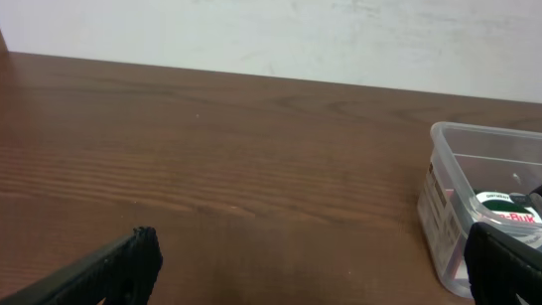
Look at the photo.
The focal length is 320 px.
1. what's the forward distance to the container located at (486, 159) from the fingertips along the gripper's pointing direction
(Unit: centimeters)
Roughly 20.9 cm
2. Right or left: which way to slide the gripper toward the container located at (486, 159)?
Right
